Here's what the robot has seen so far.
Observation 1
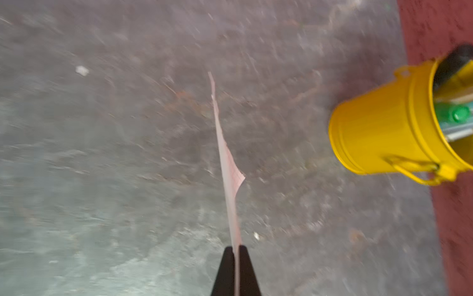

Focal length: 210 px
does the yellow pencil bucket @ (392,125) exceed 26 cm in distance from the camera no
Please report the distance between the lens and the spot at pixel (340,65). 30.1 cm
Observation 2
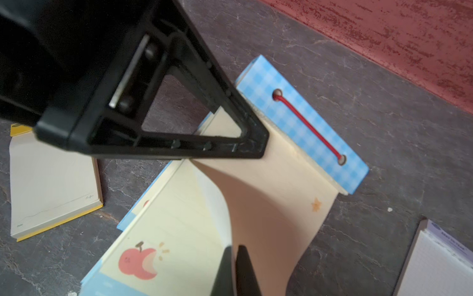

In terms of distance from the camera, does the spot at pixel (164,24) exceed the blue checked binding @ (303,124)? no
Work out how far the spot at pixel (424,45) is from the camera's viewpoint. 41.3 cm
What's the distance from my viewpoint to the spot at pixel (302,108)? 11.1 cm
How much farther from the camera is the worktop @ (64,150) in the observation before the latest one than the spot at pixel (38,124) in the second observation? 12.5 cm
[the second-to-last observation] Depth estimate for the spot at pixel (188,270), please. 20.4 cm
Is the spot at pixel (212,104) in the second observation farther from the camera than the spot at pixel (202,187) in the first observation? no
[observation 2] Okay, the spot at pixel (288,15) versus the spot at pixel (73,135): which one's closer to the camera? the spot at pixel (73,135)
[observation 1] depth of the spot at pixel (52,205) 17.8 cm
